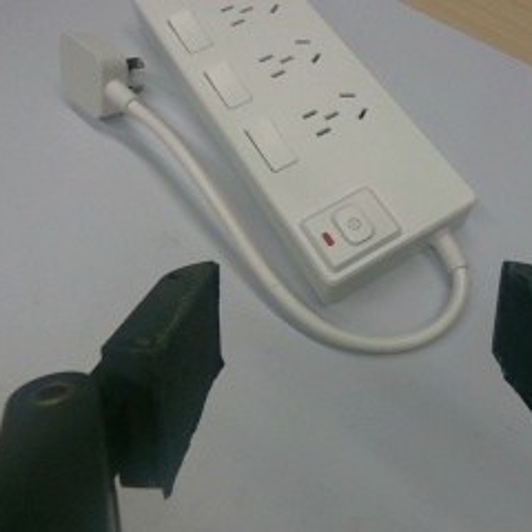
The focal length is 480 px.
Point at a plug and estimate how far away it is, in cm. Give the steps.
Pixel: (98, 65)
Endpoints: (101, 41), (101, 116)
Span in the image = 116 - 41 = 75 px
Actual span ≈ 3.7 cm
Distance from the camera = focal length * actual span / span in the image = 480 * 3.7 / 75 = 23.7 cm
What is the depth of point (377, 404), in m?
0.211
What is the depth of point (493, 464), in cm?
20.3
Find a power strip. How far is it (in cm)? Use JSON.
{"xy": [357, 189], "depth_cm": 22.6}
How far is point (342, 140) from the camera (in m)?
0.238
